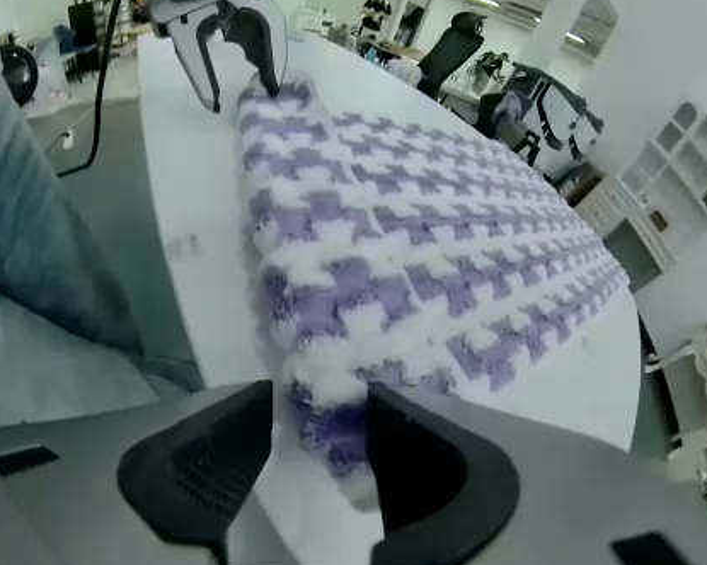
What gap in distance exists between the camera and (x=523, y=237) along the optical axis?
0.790ft

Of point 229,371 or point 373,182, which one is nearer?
point 229,371

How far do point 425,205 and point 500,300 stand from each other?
0.095 metres

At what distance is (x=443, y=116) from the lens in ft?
1.347

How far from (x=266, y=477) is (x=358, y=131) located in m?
0.304

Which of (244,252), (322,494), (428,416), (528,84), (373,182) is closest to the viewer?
(428,416)

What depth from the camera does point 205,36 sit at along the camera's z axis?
0.150 metres

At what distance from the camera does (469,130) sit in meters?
0.405

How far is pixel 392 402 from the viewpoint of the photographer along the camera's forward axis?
0.304 feet

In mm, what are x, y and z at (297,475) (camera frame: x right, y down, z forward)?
(-22, 86, 99)

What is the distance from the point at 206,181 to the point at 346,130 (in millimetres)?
164

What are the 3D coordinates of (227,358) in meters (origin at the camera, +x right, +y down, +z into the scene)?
(-0.058, 0.037, 0.111)

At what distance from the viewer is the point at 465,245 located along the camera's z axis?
0.197 m

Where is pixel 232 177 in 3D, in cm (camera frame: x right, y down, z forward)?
(-9.2, -8.1, 17.5)

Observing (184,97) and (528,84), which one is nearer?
(184,97)

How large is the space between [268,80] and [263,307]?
0.746 feet

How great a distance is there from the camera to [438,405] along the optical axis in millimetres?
87

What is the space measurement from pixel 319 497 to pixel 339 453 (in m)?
0.027

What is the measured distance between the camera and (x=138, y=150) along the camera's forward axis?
1.362 metres

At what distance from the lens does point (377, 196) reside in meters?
0.194

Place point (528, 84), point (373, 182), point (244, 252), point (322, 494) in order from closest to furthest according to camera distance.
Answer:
point (322, 494), point (244, 252), point (373, 182), point (528, 84)

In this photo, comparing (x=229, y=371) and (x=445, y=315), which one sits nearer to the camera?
(x=229, y=371)

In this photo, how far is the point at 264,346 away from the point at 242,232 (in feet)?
0.240
